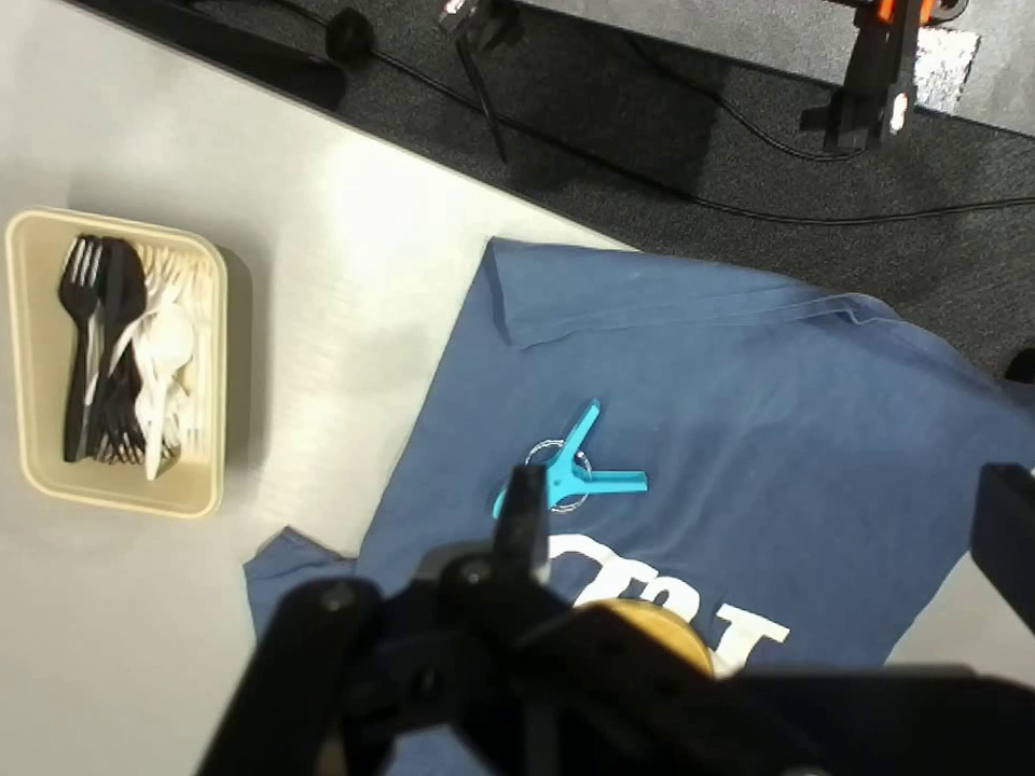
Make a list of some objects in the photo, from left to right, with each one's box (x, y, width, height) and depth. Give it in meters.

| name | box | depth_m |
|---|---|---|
| beige plastic container | [5, 209, 224, 309] | 0.558 |
| black plastic fork | [58, 236, 44, 226] | 0.577 |
| black plastic fork | [94, 345, 52, 120] | 0.622 |
| white plastic spoon | [144, 303, 51, 177] | 0.595 |
| white plastic fork | [182, 262, 34, 194] | 0.587 |

